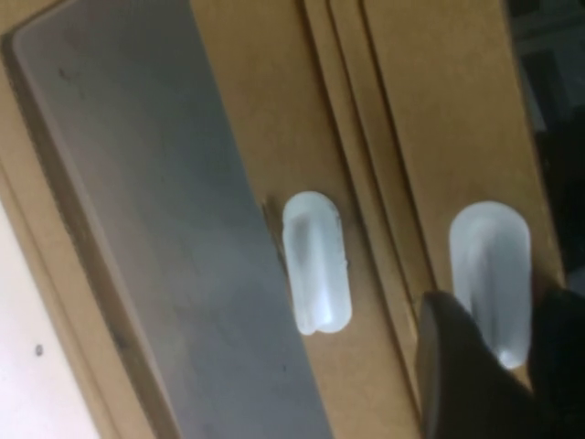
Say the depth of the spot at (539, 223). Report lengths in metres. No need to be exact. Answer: It's about 0.12 m away.
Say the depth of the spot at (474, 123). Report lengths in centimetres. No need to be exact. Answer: Around 12 cm.
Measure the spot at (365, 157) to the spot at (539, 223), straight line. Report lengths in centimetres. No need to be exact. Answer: That's roughly 4 cm.
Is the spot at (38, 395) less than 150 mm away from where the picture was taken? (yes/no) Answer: no
